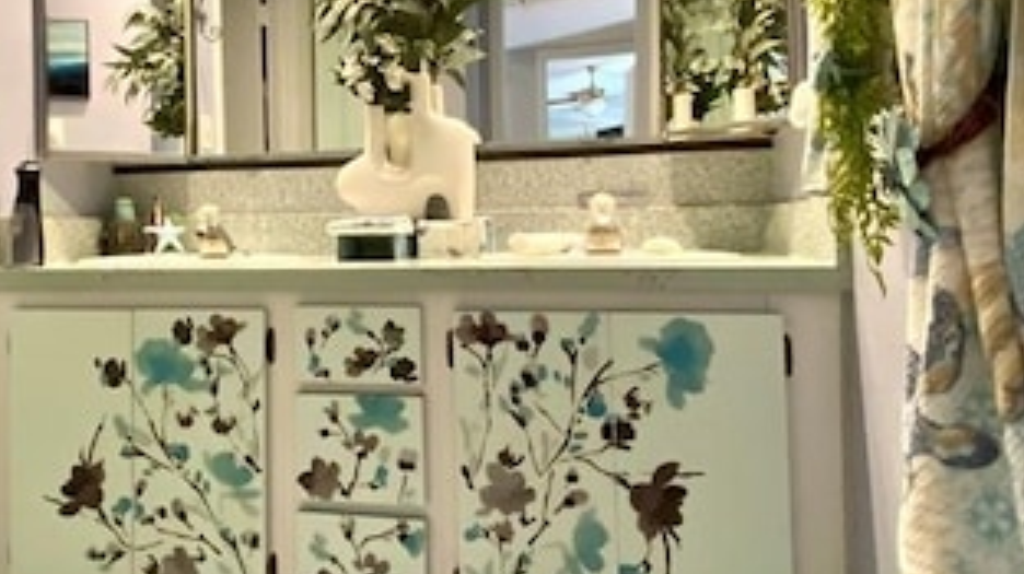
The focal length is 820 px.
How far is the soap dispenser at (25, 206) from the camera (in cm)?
190.1
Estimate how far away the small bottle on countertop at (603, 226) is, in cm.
178.5
